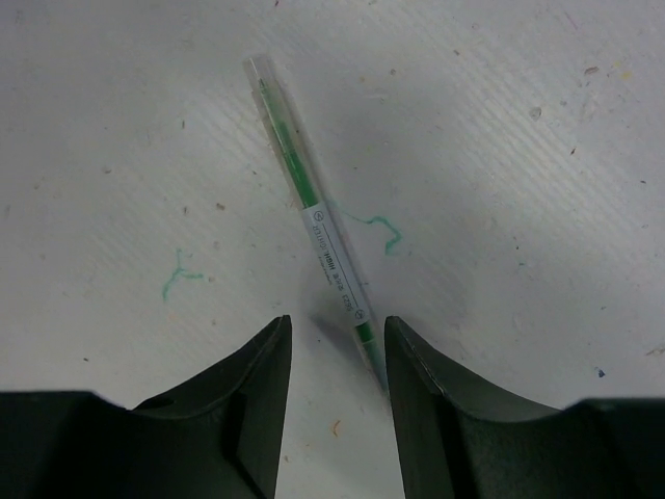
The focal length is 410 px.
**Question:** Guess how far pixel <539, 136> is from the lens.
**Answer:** 13.2 cm.

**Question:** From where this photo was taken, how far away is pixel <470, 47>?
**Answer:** 12.7 cm.

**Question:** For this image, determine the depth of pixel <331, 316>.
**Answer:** 16.6 cm.

